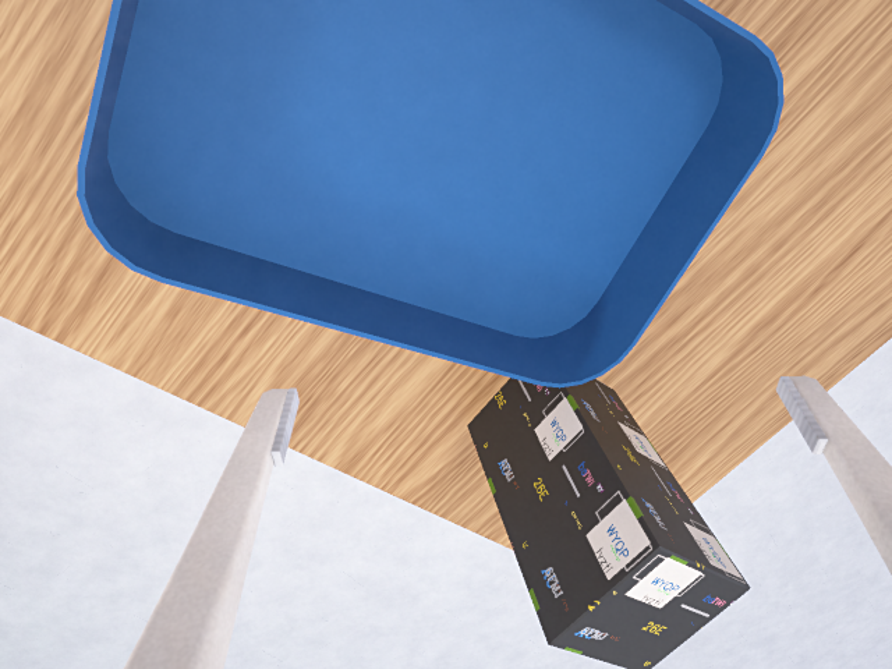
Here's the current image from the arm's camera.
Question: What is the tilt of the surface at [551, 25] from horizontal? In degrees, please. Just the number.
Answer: 0

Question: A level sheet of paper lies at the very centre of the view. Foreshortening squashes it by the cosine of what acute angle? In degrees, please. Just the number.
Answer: 35

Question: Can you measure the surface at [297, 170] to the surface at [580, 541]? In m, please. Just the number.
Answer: 0.194

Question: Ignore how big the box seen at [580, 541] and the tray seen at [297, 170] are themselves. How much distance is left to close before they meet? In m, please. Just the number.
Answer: 0.004

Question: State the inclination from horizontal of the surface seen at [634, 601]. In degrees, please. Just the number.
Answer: 0

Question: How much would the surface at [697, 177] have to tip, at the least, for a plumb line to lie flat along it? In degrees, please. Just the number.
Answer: 0

